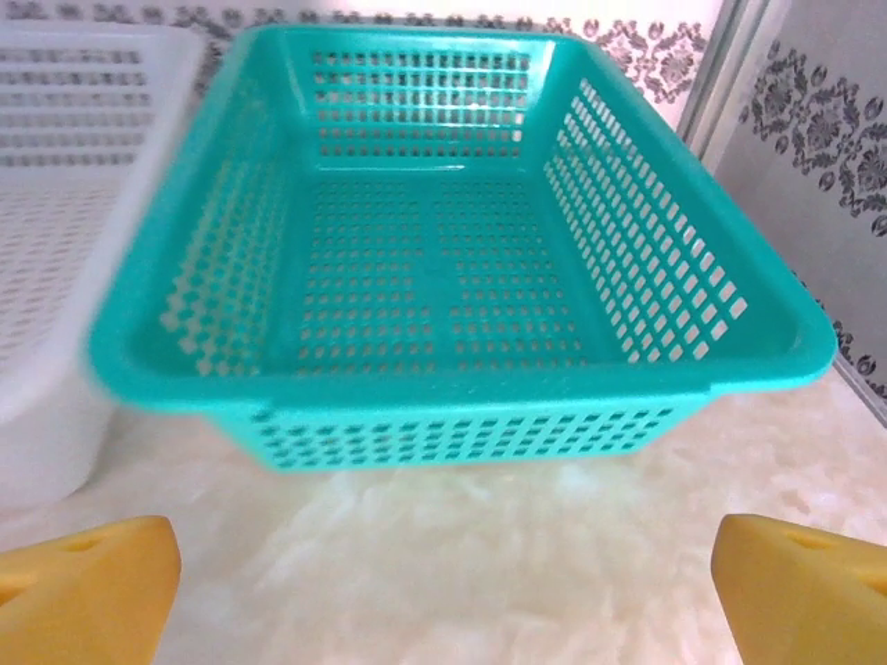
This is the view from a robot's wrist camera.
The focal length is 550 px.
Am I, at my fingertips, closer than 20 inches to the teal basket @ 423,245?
yep
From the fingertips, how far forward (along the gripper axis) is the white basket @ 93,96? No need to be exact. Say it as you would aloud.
fourteen inches
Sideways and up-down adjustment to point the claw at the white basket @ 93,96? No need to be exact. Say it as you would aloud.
left: ten inches, up: two inches
